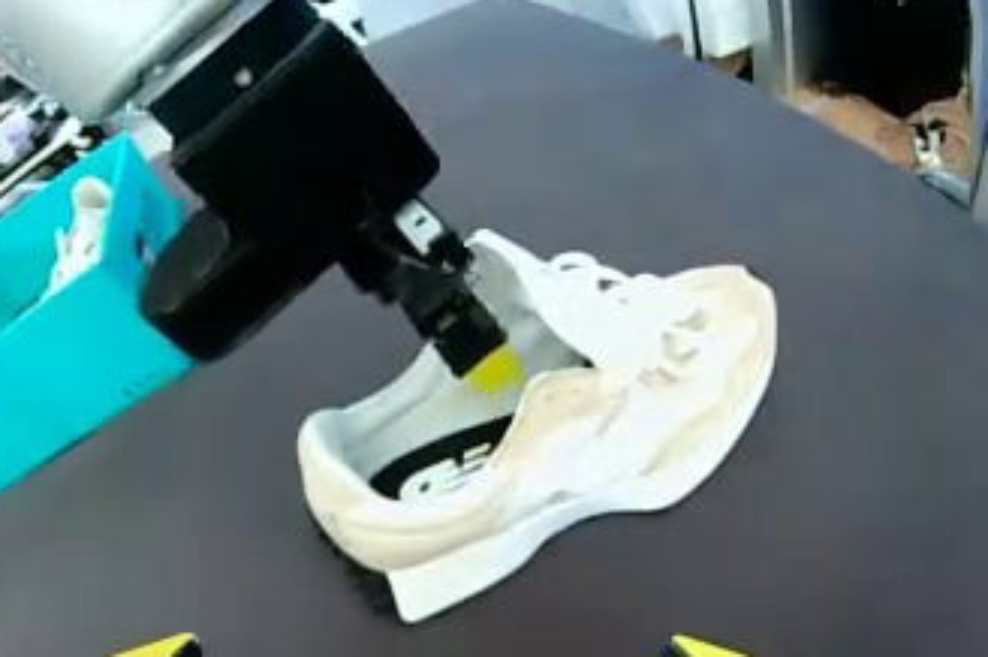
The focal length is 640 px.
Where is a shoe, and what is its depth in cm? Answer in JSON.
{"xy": [603, 438], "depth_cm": 29.9}
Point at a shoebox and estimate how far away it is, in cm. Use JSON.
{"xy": [22, 375], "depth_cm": 47.4}
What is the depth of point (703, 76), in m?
0.60
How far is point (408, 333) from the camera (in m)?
0.49
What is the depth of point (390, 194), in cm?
19.3
